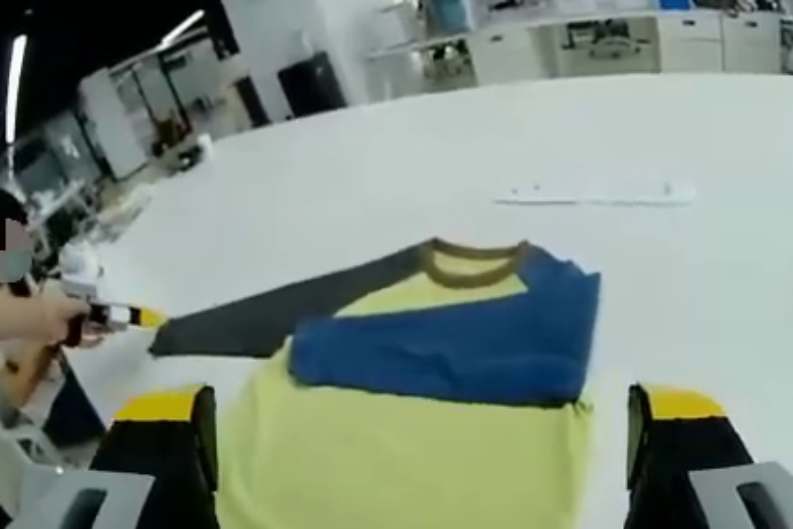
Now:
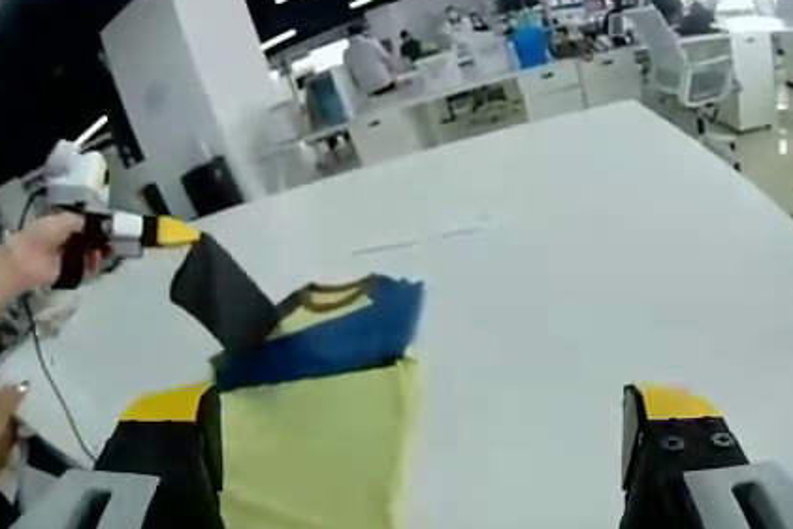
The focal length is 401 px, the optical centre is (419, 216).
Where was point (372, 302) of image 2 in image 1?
[526, 289]
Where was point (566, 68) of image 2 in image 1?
[708, 19]
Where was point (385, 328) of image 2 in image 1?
[548, 343]
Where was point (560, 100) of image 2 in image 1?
[698, 52]
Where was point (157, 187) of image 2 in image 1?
[251, 81]
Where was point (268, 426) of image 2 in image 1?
[363, 461]
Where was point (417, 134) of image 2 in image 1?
[539, 58]
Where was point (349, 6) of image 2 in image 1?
out of view
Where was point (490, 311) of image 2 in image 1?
[691, 345]
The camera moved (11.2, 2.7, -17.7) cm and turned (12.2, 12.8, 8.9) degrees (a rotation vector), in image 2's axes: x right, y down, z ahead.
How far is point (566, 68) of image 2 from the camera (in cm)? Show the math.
In image 1: (708, 19)
Lens distortion: too large to triangulate
Depth ≈ 224.2 cm
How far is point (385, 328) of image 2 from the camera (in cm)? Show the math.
In image 1: (548, 343)
Lens distortion: too large to triangulate
Depth ≈ 51.5 cm
